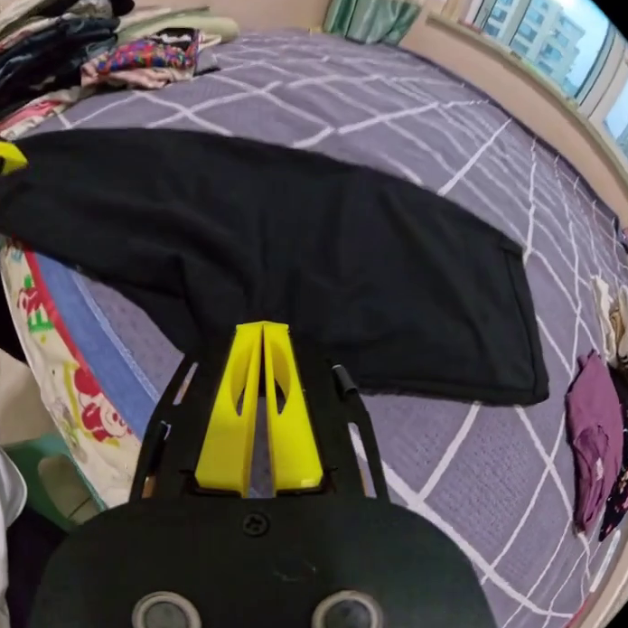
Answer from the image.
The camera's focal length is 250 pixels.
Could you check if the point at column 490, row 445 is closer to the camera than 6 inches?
no
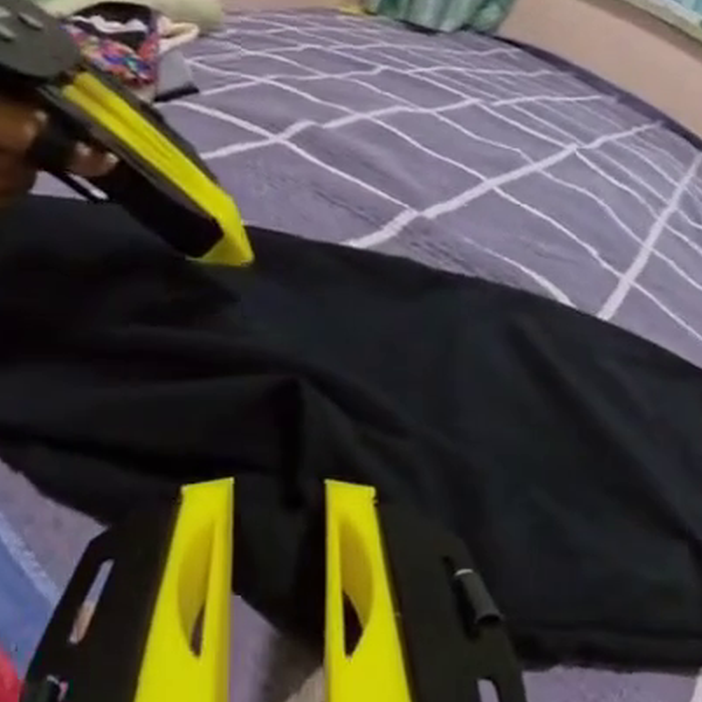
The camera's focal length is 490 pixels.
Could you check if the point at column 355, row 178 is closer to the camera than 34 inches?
yes
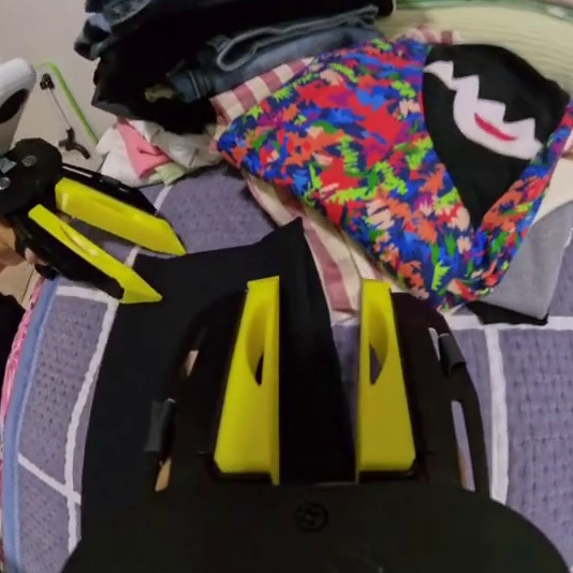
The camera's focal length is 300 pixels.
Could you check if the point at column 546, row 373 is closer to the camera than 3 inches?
no
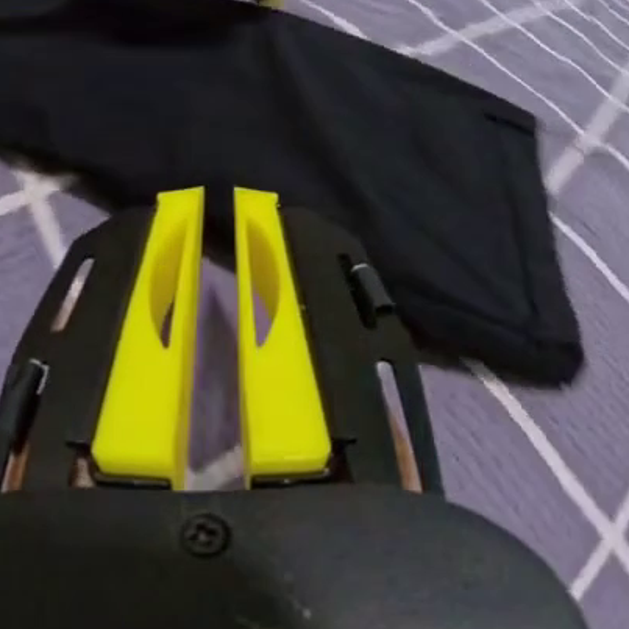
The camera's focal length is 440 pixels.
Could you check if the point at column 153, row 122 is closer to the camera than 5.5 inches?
no
